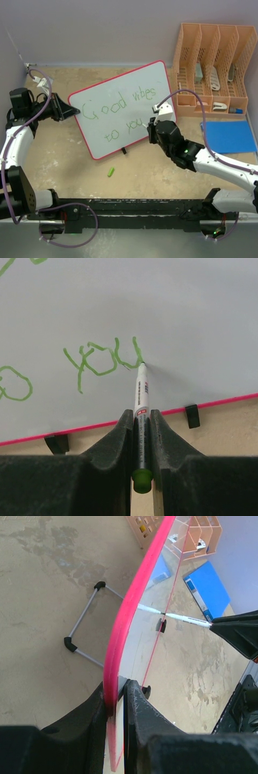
**What distance separates the surface at (76, 351) from the camera in cm?**
21.3cm

**What distance separates the marker located at (142, 390) from the camera in cm?**
17.1cm

**What distance separates the surface at (214, 367) from the camera in cm?**
22.1cm

**What distance separates the surface at (174, 299) from the camera in cm?**
18.3cm

**What distance separates the surface at (213, 428) from the camera in cm?**
27.3cm

**What distance separates the surface at (87, 400) from the camera in cm?**
24.5cm

